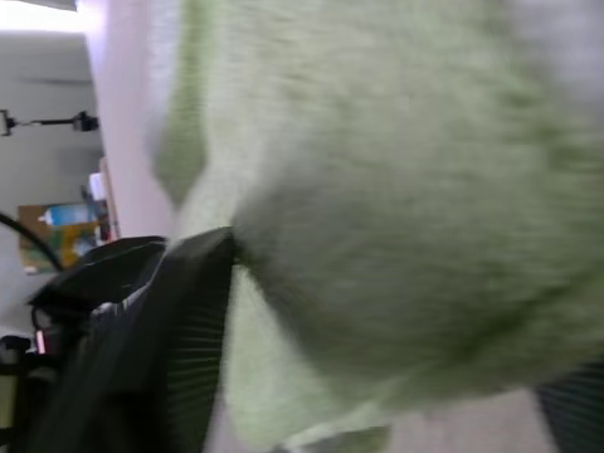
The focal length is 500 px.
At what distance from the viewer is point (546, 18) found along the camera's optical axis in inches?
2.93

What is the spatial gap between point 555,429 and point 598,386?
1.1cm

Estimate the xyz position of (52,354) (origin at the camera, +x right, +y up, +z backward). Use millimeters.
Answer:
(-103, -53, -210)

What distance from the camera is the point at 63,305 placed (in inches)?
8.45

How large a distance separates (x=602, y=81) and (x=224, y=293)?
67 millimetres

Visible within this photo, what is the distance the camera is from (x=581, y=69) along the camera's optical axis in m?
0.074

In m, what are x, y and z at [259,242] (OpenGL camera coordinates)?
(-0.008, -0.003, -0.091)

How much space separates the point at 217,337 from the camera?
0.269 feet

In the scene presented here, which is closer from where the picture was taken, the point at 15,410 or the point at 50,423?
the point at 50,423

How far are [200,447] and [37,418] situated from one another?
0.153 m

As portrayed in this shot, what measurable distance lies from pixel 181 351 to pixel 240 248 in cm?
2.9

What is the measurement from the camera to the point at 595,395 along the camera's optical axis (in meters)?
0.071

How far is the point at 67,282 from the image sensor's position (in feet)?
0.675

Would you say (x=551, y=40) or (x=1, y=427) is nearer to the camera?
(x=551, y=40)

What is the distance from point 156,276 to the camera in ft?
0.251

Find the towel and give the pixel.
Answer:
[428, 179]

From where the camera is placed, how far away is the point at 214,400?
0.082 m
